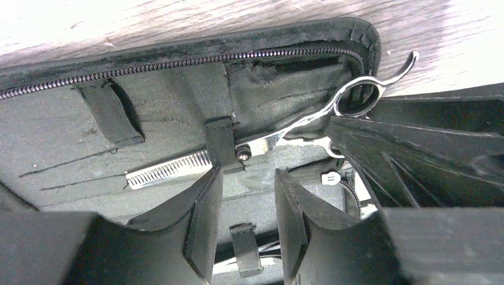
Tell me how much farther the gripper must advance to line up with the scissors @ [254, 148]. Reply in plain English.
The scissors @ [254, 148] lies ahead of the gripper tips, along the gripper axis, by 11 mm.
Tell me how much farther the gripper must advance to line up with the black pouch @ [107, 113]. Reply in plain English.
The black pouch @ [107, 113] lies ahead of the gripper tips, along the gripper axis, by 9 mm.
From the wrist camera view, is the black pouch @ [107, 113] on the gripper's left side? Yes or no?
yes
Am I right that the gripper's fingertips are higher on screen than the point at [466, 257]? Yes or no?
Yes.
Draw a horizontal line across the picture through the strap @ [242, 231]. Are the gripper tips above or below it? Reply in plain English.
In the picture, the gripper tips are above the strap @ [242, 231].
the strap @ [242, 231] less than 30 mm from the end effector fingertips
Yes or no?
no
